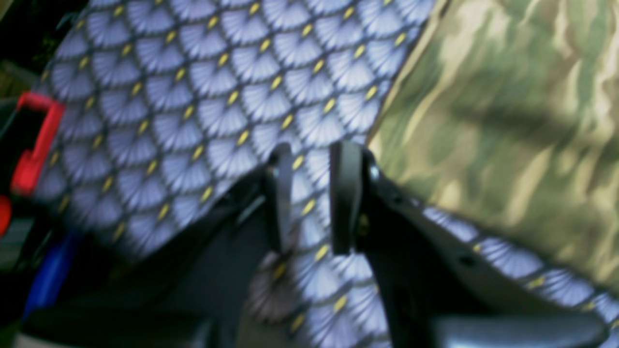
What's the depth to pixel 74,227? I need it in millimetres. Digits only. 159
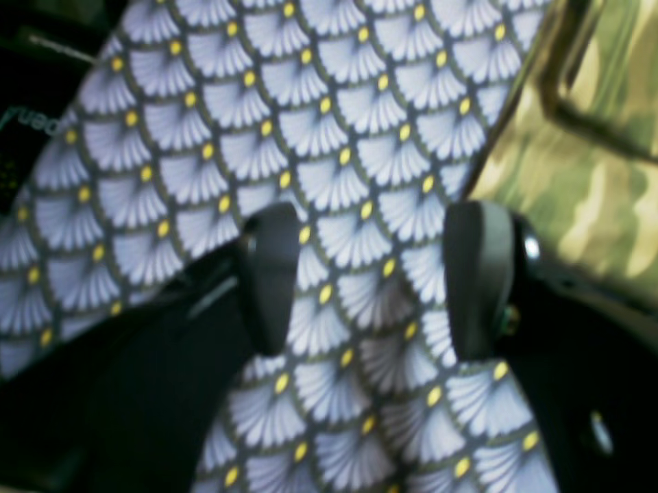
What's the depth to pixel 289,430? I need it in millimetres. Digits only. 147
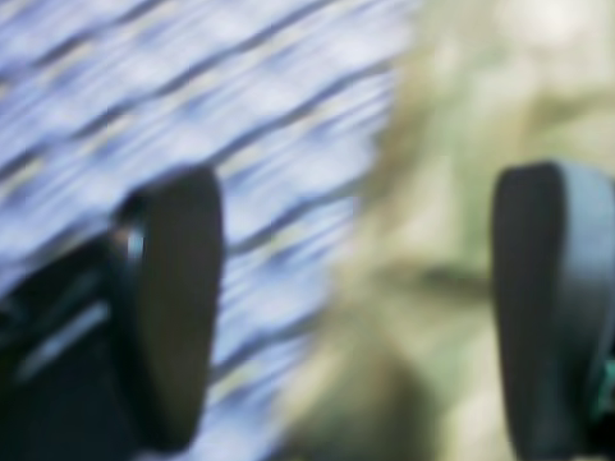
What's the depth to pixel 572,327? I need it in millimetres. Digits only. 83
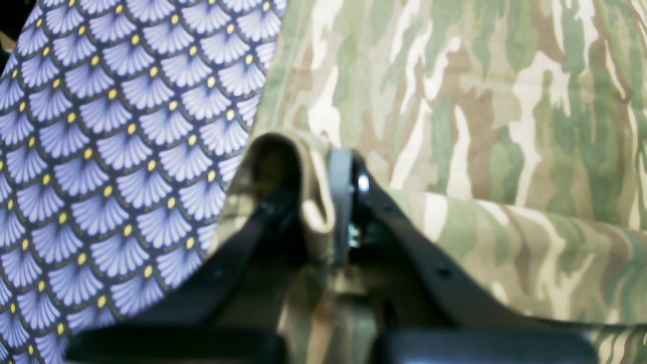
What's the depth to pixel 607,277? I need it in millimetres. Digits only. 141
